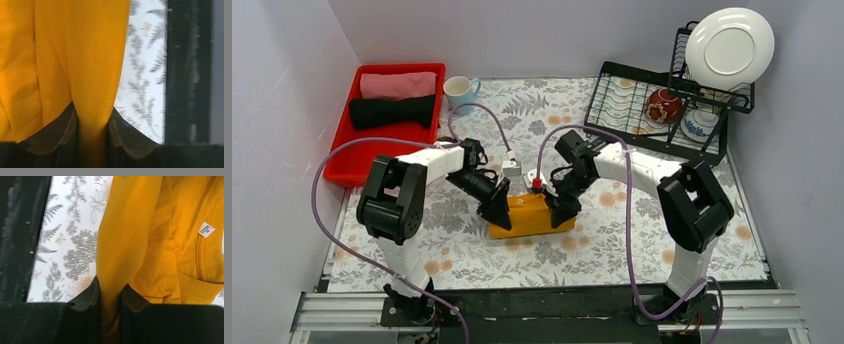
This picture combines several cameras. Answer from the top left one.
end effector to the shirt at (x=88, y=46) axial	5 mm
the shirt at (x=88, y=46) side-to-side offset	left: 2 mm
